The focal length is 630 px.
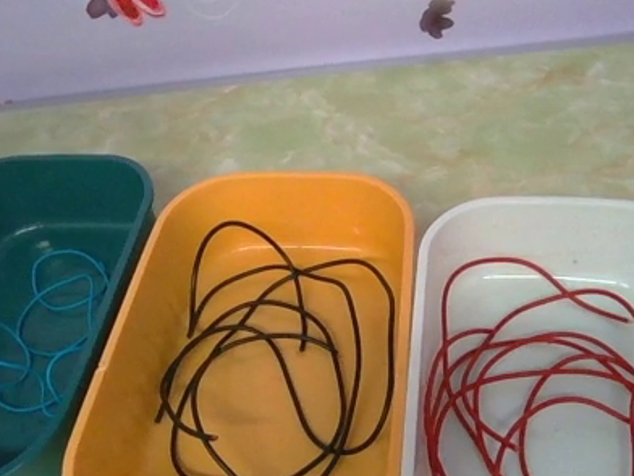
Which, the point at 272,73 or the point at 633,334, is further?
the point at 272,73

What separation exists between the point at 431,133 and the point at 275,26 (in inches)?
7.72

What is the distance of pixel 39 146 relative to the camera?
588mm

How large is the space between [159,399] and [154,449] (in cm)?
3.2

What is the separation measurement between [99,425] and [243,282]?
5.74 inches

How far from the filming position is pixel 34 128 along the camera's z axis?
0.607m

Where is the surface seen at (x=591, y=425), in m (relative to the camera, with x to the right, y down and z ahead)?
(0.154, 0.105, 0.342)

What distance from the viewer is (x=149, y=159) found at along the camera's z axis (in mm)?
554

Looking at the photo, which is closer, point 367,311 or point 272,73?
point 367,311

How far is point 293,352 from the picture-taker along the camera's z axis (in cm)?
40.0

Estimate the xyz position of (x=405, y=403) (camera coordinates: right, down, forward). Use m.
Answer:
(0.043, 0.081, 0.302)

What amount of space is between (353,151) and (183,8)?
22.2cm

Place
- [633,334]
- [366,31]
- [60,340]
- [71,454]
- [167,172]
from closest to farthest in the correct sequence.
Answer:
[71,454] → [633,334] → [60,340] → [167,172] → [366,31]

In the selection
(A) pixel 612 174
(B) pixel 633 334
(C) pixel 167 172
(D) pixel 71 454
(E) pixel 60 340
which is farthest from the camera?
(C) pixel 167 172

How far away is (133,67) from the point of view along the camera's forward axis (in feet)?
2.114

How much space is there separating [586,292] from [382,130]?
0.759 feet

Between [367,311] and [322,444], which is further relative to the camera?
[367,311]

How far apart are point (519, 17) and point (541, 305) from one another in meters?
0.335

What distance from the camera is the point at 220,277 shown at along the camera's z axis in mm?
448

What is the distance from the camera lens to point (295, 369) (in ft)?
1.285

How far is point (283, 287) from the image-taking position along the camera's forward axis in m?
0.432

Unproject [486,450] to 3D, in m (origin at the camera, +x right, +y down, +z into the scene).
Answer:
(0.092, 0.116, 0.335)

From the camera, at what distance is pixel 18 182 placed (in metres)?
0.477
